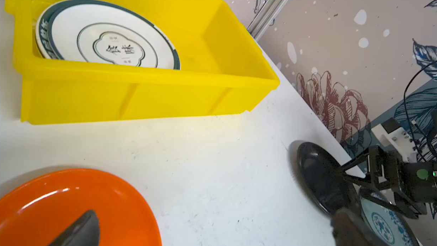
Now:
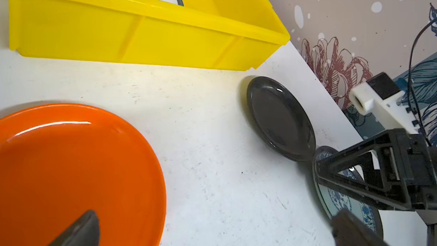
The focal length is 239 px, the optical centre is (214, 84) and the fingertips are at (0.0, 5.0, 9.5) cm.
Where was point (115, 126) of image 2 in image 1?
[114, 187]
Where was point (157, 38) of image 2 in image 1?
[154, 96]
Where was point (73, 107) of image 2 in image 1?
[76, 172]
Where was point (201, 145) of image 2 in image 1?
[198, 196]
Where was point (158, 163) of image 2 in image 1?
[155, 220]
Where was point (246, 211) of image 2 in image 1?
out of view
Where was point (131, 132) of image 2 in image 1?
[129, 191]
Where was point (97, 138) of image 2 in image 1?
[97, 201]
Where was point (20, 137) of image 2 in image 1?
[28, 208]
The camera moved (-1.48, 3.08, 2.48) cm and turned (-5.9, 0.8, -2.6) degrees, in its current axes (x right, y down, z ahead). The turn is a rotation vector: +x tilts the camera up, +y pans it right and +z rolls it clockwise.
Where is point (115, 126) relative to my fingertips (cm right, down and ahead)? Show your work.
Same point in image 1: (114, 187)
Lens distortion: small, but non-square pixels can throw off triangulation
Estimated depth ≈ 22.7 cm
Right of the camera ≈ -9.5 cm
Down from the camera ≈ 3.7 cm
Offset = (right, down, depth) − fingertips = (-9.5, 3.7, 22.7) − (0.0, 5.0, 9.5) = (-9.5, -1.3, 13.2) cm
Between the fingers? no
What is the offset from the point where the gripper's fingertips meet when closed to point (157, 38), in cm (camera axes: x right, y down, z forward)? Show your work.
Same point in image 1: (154, 96)
Lens distortion: small, but non-square pixels can throw off triangulation
Estimated depth ≈ 27.4 cm
Right of the camera ≈ -6.6 cm
Down from the camera ≈ -5.0 cm
Offset = (right, down, depth) − fingertips = (-6.6, -5.0, 27.4) − (0.0, 5.0, 9.5) = (-6.6, -10.0, 17.9) cm
Between the fingers? no
